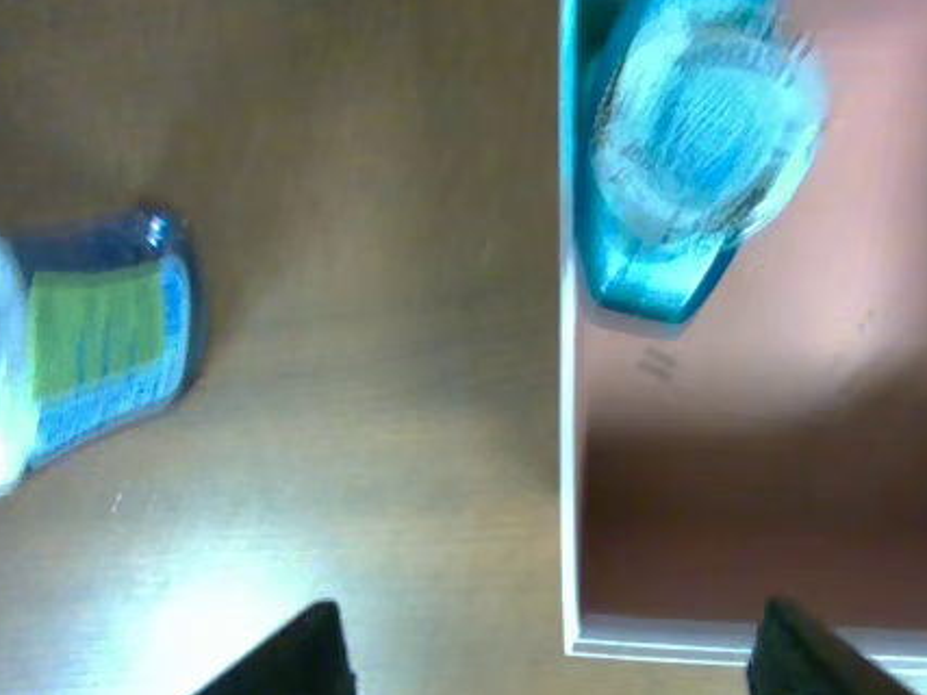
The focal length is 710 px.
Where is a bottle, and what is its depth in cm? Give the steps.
Position in the image: (31, 331)
Edges: (24, 235), (36, 467)
Span in the image = √((36 - 24)² + (467 - 235)²) = 232 px
Real span ≈ 7.3 cm
Distance from the camera = focal length · real span / span in the image = 710 · 7.3 / 232 = 22.3 cm
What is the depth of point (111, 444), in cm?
32.0
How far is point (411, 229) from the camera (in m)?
0.28
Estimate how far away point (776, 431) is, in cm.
28.8
